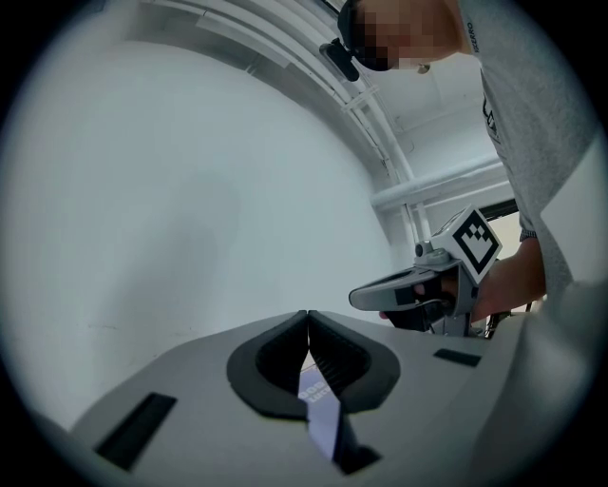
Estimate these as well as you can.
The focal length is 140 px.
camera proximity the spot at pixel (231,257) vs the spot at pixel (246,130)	the spot at pixel (231,257)
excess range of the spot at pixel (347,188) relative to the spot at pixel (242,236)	61.3 cm
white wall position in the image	(189,190)
